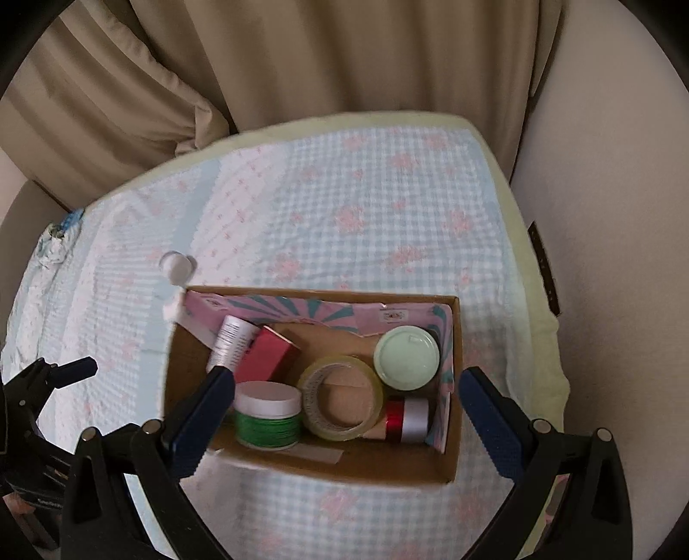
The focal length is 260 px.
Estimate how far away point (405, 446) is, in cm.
23.6
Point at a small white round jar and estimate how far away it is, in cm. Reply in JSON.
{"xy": [175, 267], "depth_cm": 37.5}
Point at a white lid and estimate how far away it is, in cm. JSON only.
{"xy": [267, 413], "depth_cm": 21.2}
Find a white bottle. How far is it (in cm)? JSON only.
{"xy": [232, 336], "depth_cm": 29.0}
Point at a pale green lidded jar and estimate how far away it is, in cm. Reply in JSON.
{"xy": [407, 357], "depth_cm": 25.3}
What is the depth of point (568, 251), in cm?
38.7
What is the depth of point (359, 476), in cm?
17.4
